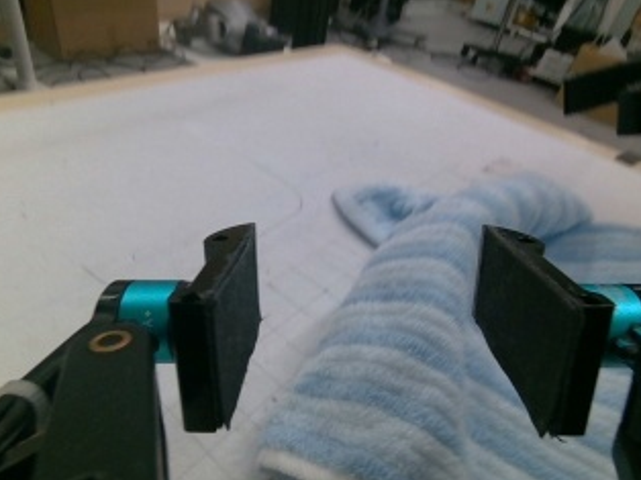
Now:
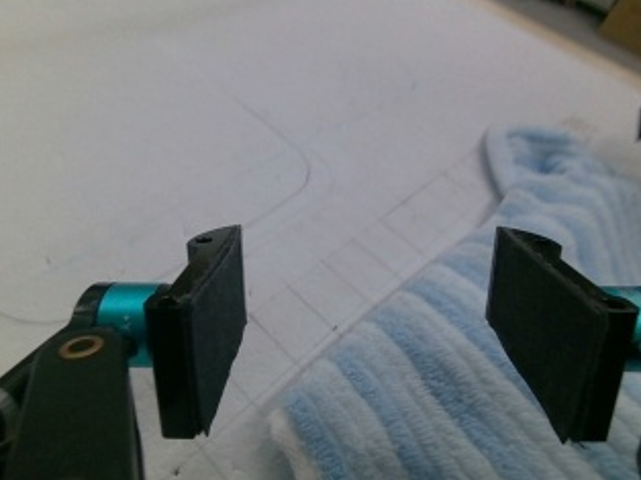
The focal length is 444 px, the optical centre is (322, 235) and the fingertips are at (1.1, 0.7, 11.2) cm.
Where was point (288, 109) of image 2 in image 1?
[284, 163]
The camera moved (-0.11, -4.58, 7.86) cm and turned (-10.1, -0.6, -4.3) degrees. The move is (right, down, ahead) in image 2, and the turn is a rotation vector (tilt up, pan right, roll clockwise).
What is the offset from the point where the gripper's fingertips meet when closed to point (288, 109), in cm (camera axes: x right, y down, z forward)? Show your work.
Match in image 1: (284, 163)
Lens distortion: small
Corrected for the turn = (284, 163) rotated by (10.1, 0.6, 4.3) degrees = (296, 77)
Disparity in y = 77 - 109 = -32 px
Pixels from centre = 77 - 235 = -158 px
Depth = (focal length * move down - pixels from centre * move ahead) / disparity = (444 * (-4.58) - (-158) * 7.86) / (-32) = (-2033.52 - (-1241.88)) / (-32) = -791.64 / (-32) = 24.7 cm
Right of the camera = (x - centre x) * depth / focal length = (288 - 322) * 24.7 / 444 = -1.9 cm
Down from the camera = (y - centre y) * depth / focal length = (109 - 235) * 24.7 / 444 = -7.0 cm
Offset = (right, down, depth) - fingertips = (-1.9, -7.0, 24.7) - (1.1, 0.7, 11.2) = (-3.0, -7.7, 13.5) cm
Would the fingertips close on that exact spot? no
